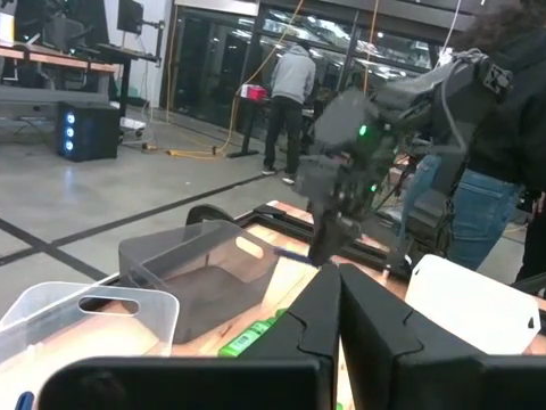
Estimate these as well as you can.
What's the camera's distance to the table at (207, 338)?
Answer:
roughly 0.47m
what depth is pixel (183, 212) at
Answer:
roughly 2.75m
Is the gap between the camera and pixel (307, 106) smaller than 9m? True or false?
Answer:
true
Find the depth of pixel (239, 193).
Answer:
roughly 3.34m
